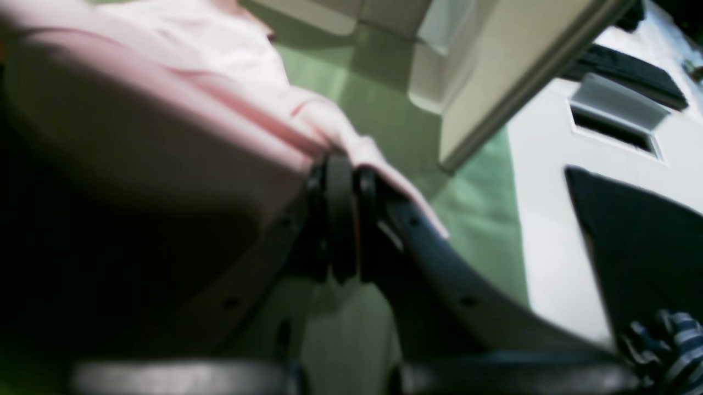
the camera and the spot at (568,253) less than 0.75 m apart?

yes

What distance is the spot at (607,267) from the camera at, in metres? Round it.

about 0.40 m

how far away is the spot at (686,241) from the spot at (607,267)
(in metres) Round it.

about 0.21 m

Now determine: the spot at (525,141) or the spot at (583,249), which is farther from the camera?

the spot at (525,141)

How far into the scene is the spot at (701,273), counting from the camera, in metres? Round it.

about 0.44 m

how far is it the spot at (656,225) to the spot at (583,249)
(in metres) Round it.

about 0.17 m

